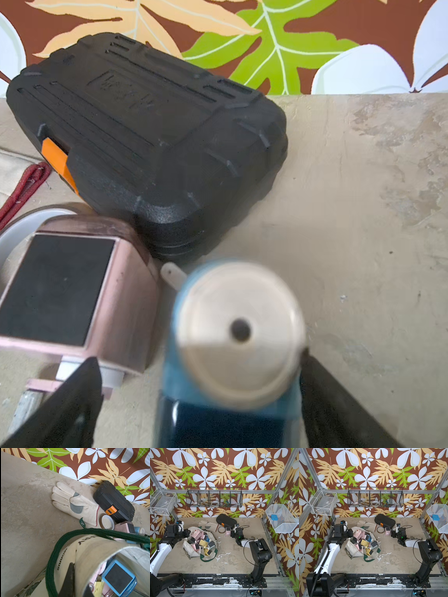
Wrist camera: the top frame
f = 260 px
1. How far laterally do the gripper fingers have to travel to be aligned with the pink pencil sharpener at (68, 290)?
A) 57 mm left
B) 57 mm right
A)
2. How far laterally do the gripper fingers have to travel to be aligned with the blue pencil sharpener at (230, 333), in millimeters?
11 mm right
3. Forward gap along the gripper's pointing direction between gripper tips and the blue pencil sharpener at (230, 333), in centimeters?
0.5 cm
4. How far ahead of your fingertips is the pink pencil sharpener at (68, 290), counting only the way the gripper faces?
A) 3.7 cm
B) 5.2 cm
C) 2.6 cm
C)
